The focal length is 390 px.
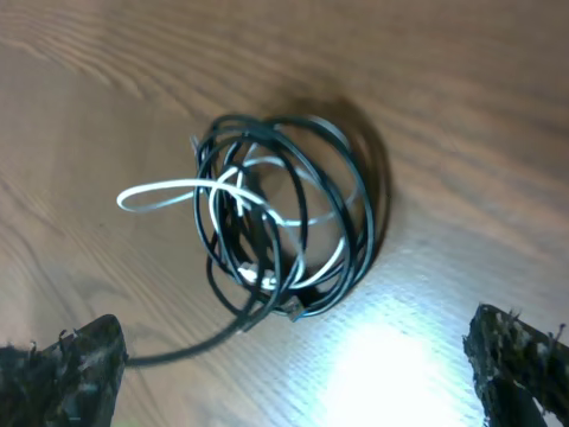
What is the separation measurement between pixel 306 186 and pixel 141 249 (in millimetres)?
187

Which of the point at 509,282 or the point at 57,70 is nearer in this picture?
the point at 509,282

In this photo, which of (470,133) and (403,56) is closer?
(470,133)

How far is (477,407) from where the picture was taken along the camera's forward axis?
196 mm

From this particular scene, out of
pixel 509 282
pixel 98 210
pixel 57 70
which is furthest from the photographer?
pixel 57 70

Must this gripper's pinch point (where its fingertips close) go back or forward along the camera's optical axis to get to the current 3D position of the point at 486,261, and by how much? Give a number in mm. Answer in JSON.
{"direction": "forward", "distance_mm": 100}

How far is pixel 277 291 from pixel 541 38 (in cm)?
19.4

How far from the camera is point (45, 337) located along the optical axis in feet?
1.530

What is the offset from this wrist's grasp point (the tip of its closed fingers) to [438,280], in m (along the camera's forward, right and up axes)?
(0.113, 0.083, -0.002)

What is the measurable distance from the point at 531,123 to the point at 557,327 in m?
0.097

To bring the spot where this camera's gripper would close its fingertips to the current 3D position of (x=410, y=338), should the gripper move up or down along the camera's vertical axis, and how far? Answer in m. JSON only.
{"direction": "down", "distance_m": 0.036}

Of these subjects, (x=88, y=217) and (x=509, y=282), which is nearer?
(x=509, y=282)

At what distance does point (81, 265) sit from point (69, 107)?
0.185 m

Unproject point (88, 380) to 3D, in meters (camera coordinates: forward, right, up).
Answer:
(0.081, -0.041, -0.035)

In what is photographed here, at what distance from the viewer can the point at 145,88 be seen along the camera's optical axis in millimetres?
364

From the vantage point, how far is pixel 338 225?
0.244 meters

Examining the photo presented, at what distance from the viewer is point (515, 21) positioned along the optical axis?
7.50 inches

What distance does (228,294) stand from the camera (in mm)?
296

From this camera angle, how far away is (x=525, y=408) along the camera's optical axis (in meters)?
0.080

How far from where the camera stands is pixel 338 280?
22.8cm

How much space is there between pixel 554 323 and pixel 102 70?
0.444 m

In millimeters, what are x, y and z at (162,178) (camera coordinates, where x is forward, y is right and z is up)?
(345, -109, 31)

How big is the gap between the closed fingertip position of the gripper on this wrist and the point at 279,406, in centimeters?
19.8

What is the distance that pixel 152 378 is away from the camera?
0.347 meters

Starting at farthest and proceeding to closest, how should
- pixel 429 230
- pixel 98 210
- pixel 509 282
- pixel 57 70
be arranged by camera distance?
pixel 57 70
pixel 98 210
pixel 429 230
pixel 509 282

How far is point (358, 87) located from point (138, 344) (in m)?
0.298

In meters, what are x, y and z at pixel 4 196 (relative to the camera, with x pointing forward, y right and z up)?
(0.552, -0.405, 0.025)
